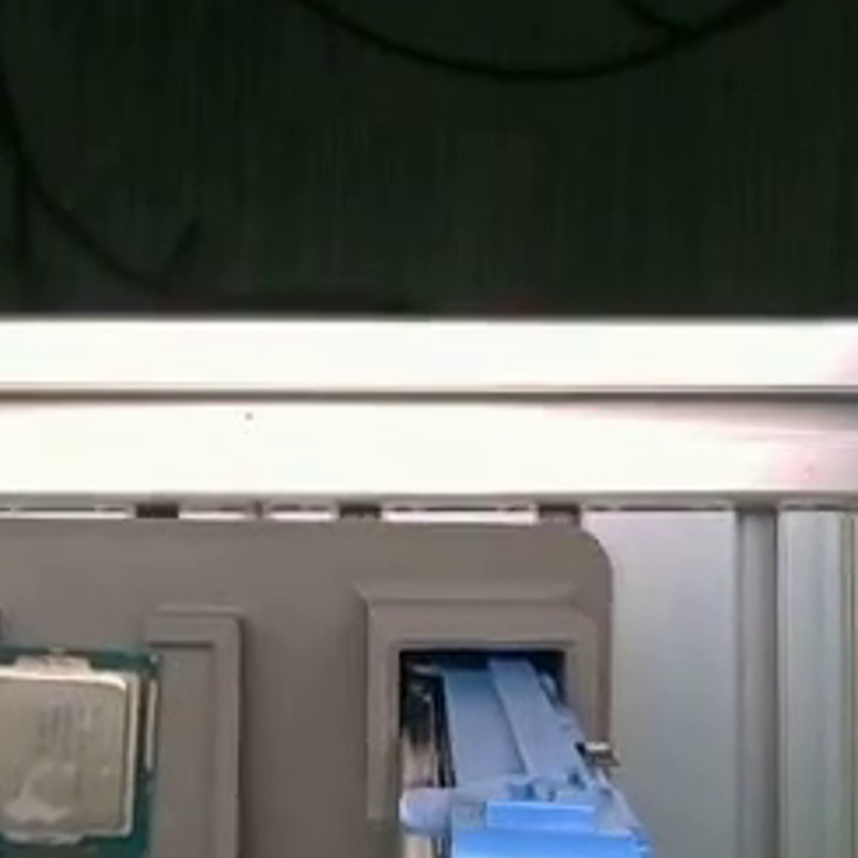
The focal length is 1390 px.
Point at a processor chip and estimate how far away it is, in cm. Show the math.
Position in the image: (54, 723)
Edges: (46, 849), (58, 650)
Size in pixels = sqrt((58 - 46)^2 + (849 - 650)^2) = 199 px
Actual size: about 3.6 cm
Distance = focal length * actual size / size in pixels = 1390 * 3.6 / 199 = 25.1 cm
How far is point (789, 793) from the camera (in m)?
0.271
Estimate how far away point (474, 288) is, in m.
1.120
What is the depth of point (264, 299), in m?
1.112
